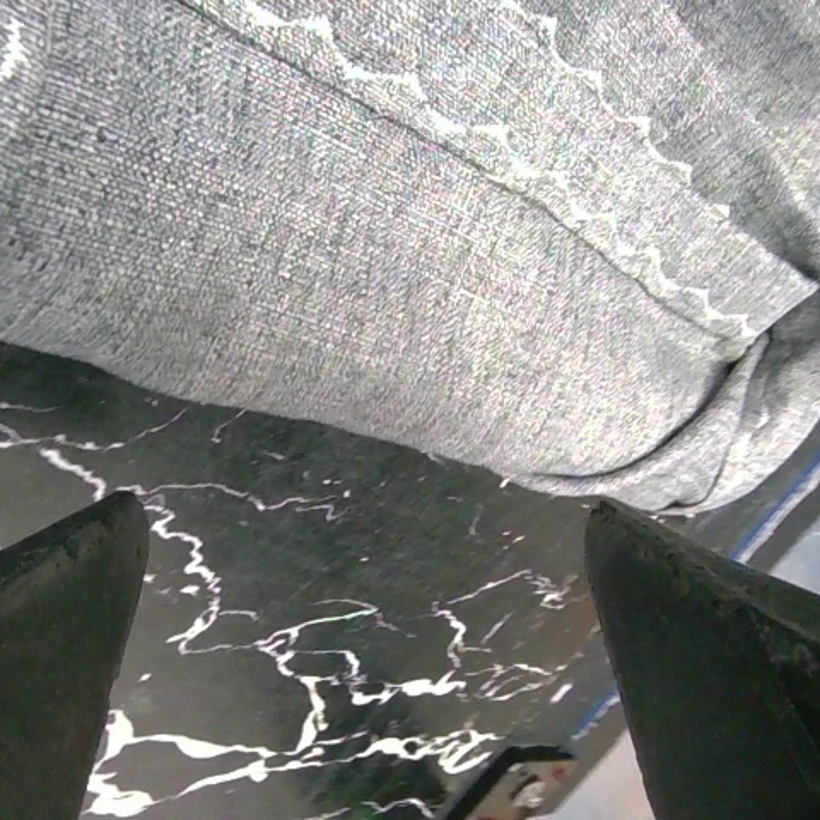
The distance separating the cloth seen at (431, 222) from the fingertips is 5.9cm.
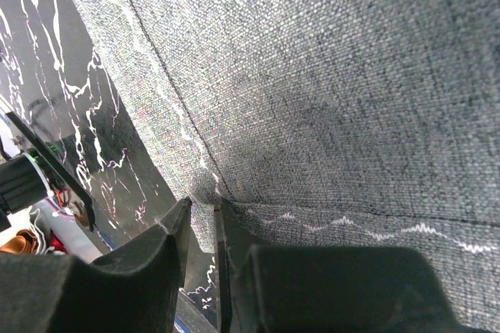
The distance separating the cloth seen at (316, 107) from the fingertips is 7.9cm.
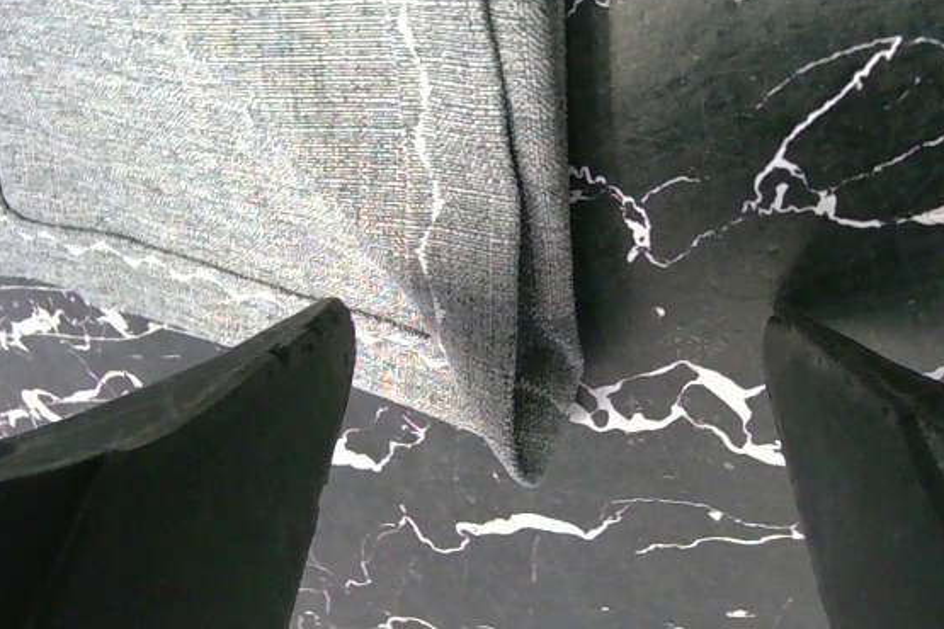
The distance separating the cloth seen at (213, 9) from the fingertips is 11.0cm.
